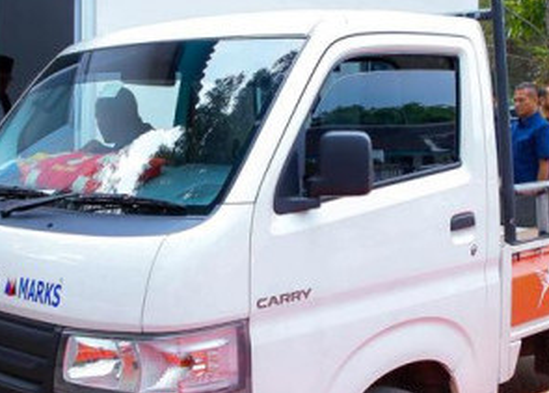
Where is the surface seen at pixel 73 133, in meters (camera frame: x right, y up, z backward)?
(-0.83, 0.26, -3.74)

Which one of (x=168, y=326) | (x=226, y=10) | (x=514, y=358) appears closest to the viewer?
(x=168, y=326)

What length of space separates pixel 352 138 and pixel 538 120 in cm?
426

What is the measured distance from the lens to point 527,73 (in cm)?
1298

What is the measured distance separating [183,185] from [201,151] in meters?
0.16

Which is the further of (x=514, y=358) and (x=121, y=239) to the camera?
(x=514, y=358)

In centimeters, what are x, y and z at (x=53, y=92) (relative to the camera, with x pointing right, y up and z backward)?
(-100, 47, -404)

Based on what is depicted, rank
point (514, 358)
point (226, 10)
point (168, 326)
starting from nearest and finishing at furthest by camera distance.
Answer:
1. point (168, 326)
2. point (514, 358)
3. point (226, 10)

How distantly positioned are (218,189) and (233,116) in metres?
0.36

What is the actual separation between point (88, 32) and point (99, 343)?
3.25m

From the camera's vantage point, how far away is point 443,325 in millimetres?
3606

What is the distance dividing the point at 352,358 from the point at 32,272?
3.75ft

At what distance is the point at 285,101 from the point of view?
3.15m

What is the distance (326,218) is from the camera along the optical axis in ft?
10.3

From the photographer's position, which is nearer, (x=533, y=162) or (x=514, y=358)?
(x=514, y=358)

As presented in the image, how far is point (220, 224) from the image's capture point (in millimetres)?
2851

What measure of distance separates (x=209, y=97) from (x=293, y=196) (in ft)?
1.89

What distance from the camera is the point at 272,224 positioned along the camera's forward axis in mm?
2976

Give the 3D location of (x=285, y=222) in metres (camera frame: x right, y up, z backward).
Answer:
(0.04, -0.09, -3.02)

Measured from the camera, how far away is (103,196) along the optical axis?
3.20 metres

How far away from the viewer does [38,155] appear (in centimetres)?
374

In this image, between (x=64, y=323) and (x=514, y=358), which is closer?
(x=64, y=323)

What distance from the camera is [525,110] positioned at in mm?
6893
